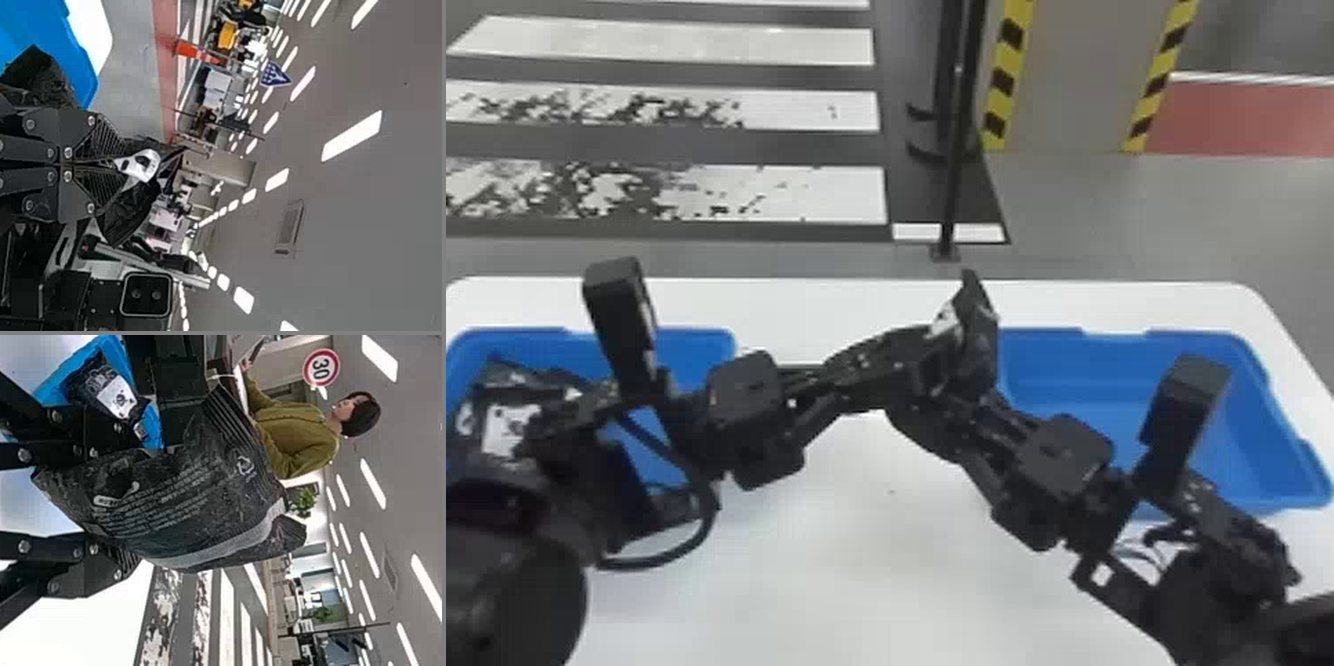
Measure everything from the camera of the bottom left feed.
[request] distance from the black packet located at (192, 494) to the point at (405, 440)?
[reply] about 466.6 centimeters
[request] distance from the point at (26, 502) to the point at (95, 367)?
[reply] about 20.6 centimeters
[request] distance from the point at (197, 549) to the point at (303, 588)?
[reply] about 872.4 centimeters
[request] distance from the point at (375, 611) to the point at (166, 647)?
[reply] about 627.8 centimeters
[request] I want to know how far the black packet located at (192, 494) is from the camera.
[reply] about 12.9 centimeters
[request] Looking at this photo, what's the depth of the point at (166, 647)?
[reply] about 212.2 centimeters
